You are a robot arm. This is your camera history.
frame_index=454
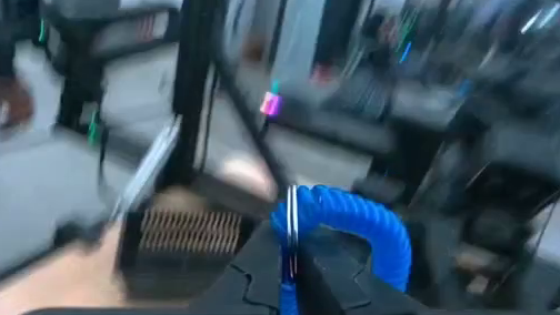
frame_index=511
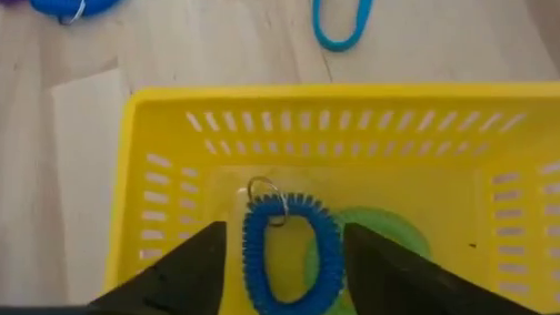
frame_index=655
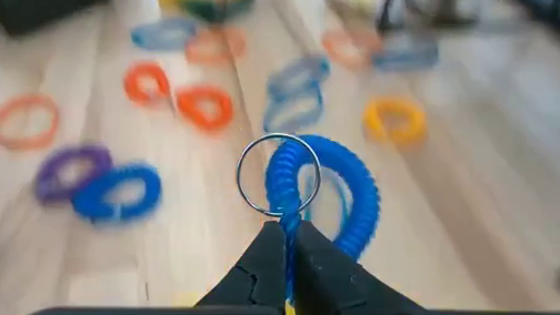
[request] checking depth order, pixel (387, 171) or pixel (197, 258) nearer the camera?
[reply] That's pixel (197, 258).
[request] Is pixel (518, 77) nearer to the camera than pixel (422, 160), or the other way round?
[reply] Going with pixel (422, 160).
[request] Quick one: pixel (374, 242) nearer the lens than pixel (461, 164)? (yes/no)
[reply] yes
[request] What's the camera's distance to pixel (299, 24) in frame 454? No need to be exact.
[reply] The depth is 313 centimeters.
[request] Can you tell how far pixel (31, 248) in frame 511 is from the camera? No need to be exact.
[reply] Maybe 17 centimeters.
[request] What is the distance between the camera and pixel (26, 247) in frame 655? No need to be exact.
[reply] Pixel (26, 247) in frame 655 sits about 22 centimeters away.
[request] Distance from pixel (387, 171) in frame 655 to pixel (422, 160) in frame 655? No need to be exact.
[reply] Best guess: 3 centimeters.
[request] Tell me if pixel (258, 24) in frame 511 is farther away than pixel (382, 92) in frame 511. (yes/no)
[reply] yes
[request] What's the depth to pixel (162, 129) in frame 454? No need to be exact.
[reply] About 51 centimeters.
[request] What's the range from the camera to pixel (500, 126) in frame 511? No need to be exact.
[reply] It's about 13 centimeters away.
